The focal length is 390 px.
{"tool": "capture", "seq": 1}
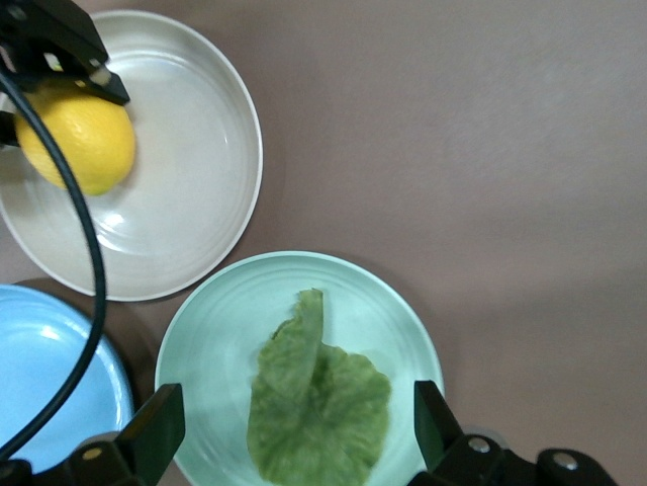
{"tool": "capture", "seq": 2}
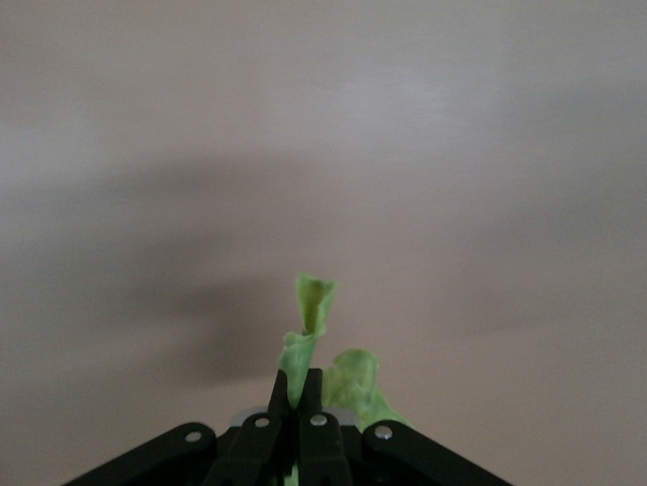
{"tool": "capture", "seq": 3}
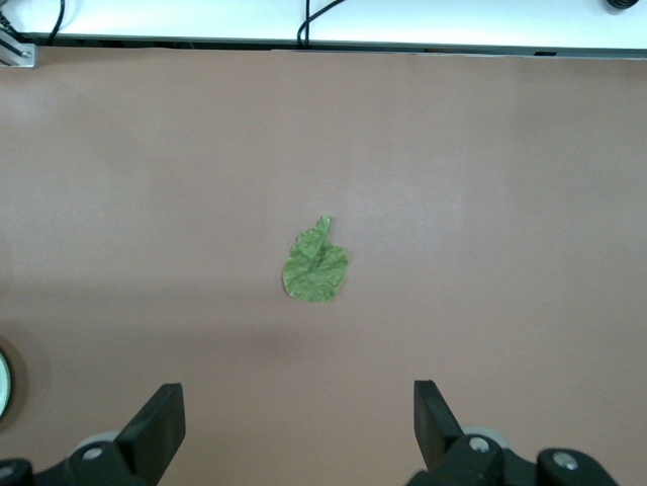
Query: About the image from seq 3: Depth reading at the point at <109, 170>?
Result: Roughly 0.671 m from the viewpoint.
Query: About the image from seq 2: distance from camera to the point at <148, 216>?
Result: It's roughly 0.333 m from the lens.
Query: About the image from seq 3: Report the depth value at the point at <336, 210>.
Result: Estimated at 0.667 m.
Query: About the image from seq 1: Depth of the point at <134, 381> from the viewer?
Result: It's about 0.302 m away.
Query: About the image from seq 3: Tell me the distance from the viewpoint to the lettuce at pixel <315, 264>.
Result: Roughly 0.664 m from the viewpoint.
